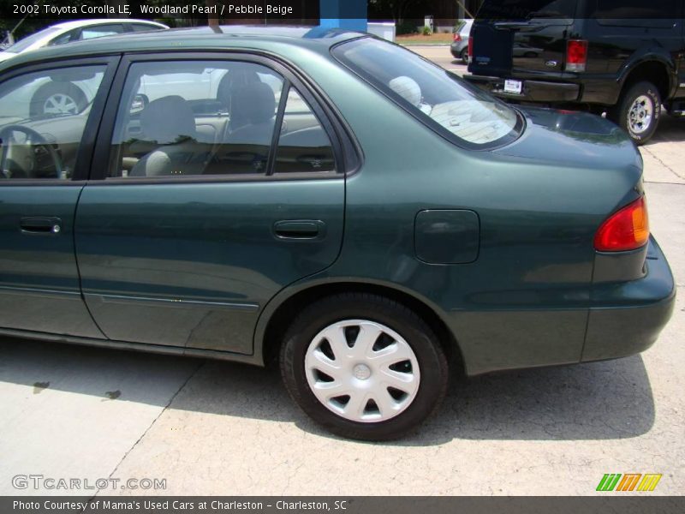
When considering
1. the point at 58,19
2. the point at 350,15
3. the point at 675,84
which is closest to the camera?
the point at 675,84

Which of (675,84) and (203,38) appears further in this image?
(675,84)

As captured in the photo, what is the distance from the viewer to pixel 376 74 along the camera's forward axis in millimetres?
2691

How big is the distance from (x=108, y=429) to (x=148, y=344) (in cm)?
43

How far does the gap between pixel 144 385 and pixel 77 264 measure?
2.56 ft

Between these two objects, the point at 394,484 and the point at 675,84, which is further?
the point at 675,84

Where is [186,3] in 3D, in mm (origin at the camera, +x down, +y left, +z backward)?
(-11190, 6911, -28125)

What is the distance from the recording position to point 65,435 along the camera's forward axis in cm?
293

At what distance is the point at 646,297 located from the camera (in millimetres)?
2443

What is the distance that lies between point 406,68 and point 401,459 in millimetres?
1782

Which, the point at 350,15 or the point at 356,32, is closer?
the point at 356,32

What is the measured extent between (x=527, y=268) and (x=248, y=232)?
3.61ft

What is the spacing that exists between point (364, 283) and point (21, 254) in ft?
5.35

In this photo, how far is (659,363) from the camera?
3270mm

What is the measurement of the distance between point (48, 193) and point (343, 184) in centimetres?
140

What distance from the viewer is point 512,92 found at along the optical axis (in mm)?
7629

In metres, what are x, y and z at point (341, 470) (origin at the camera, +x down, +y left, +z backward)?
(0.88, 0.01, -2.62)

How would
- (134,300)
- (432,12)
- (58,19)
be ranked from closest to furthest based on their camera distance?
(134,300) < (58,19) < (432,12)

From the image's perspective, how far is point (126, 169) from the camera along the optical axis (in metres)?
2.86

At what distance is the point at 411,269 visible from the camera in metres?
2.42

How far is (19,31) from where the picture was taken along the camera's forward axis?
2388cm

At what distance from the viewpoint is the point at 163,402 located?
3139 mm

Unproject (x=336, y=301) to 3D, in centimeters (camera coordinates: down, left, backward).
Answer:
(18, 2, -256)
